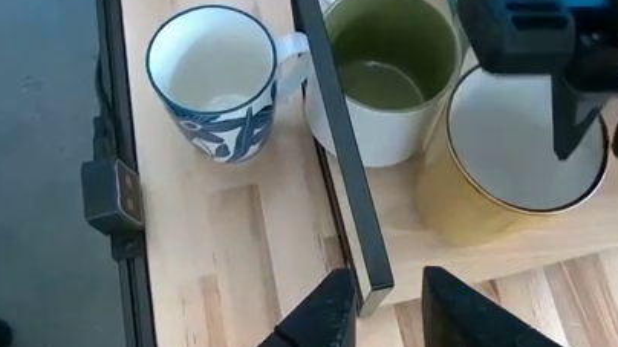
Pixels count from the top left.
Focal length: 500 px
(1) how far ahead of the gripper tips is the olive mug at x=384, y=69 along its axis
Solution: About 31.0 centimeters.
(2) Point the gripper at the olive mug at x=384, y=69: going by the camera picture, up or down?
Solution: Up.
